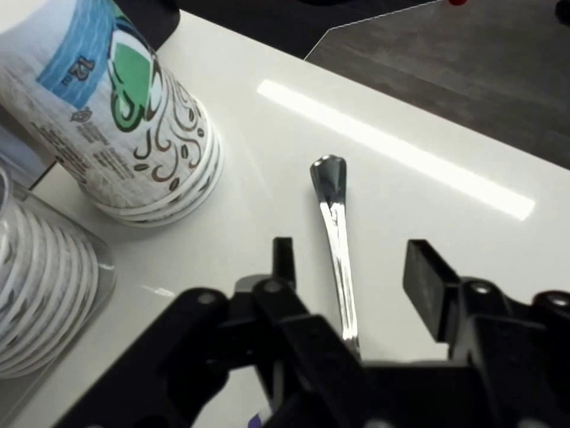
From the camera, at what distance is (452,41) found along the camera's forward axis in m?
1.369

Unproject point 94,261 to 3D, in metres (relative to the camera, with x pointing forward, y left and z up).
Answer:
(0.241, 0.107, -0.027)

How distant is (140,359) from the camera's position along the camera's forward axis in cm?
9.3

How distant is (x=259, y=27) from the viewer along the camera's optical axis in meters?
1.554

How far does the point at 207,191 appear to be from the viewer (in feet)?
0.846

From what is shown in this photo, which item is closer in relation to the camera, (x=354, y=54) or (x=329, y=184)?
(x=329, y=184)

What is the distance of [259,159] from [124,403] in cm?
20.0

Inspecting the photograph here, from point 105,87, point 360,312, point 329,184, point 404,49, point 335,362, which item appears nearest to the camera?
point 335,362

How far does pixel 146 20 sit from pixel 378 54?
1.220 metres

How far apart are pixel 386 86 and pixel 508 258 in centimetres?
121.8

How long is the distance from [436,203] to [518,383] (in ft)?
0.537

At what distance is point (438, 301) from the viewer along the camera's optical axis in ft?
0.457

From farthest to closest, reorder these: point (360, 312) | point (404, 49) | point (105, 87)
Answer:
point (404, 49)
point (360, 312)
point (105, 87)

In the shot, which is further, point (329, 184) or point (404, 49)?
point (404, 49)

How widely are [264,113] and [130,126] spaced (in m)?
0.105

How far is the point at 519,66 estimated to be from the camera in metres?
1.289

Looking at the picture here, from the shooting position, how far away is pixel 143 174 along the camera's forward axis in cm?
21.9

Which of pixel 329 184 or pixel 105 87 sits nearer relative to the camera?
pixel 105 87

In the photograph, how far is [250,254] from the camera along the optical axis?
244mm

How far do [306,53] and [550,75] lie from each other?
71.8 cm

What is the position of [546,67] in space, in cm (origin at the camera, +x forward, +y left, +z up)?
(127.2, -74.2, 41.7)

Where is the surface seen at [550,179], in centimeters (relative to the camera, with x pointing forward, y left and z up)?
(23.1, -13.7, 1.8)

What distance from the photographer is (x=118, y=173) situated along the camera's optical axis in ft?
0.699
